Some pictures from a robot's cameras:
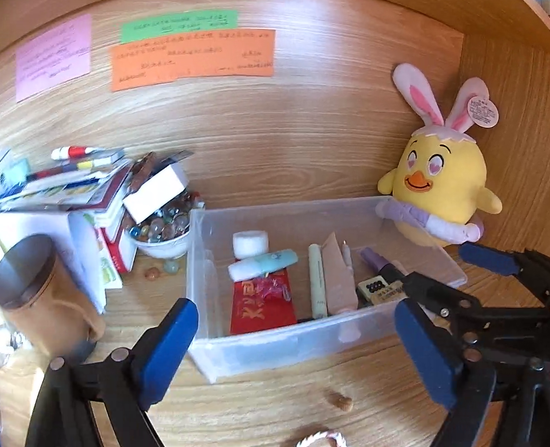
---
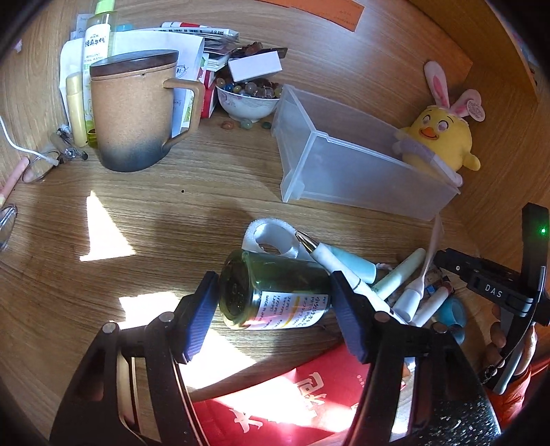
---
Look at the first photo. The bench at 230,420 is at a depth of 16.6 cm.
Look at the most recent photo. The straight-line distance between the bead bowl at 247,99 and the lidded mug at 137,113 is 15.8 cm.
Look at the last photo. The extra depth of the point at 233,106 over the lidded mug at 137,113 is 13.1 cm.
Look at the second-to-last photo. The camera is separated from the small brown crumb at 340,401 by 18.0 cm.
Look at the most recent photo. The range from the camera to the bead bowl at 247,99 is 24.8 cm.
